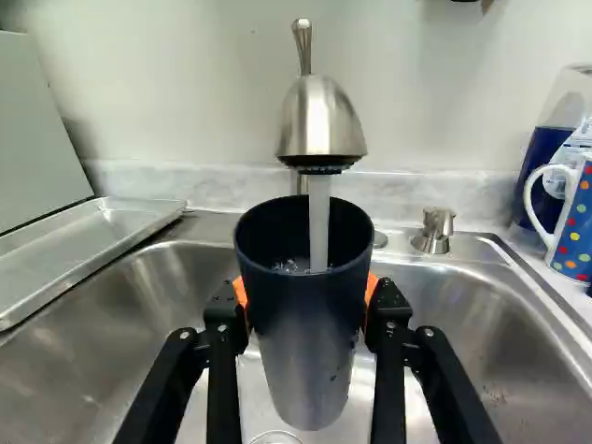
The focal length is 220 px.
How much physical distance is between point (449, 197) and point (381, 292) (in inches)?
13.37

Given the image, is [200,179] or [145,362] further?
[200,179]

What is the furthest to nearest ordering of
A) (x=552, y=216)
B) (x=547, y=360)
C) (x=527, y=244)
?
(x=527, y=244), (x=552, y=216), (x=547, y=360)

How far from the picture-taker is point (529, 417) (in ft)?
0.651

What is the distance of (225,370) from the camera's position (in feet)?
0.330

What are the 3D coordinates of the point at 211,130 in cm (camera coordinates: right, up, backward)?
(-16.4, 17.7, -44.7)

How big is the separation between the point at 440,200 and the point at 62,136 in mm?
713

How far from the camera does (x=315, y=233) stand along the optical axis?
0.429ft

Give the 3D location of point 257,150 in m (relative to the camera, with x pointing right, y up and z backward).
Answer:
(-0.075, 0.138, -0.445)

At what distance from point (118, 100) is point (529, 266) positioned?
29.92 inches

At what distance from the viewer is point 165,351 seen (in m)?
0.110

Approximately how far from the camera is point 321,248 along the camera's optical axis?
133 mm

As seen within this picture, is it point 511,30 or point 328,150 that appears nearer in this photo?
point 328,150

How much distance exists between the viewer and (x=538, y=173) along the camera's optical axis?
10.29 inches

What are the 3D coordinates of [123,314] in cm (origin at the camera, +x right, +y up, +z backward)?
(-26.1, -14.1, -34.2)

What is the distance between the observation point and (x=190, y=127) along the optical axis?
454mm

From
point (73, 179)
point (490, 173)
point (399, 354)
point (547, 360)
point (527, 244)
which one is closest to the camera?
point (399, 354)

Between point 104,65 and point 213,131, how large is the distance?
0.782 feet

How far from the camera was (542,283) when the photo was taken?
25.5 cm

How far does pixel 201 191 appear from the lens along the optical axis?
48.1 centimetres

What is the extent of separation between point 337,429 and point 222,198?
0.437 m

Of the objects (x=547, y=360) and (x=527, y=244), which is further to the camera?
(x=527, y=244)

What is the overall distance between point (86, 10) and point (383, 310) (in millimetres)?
663
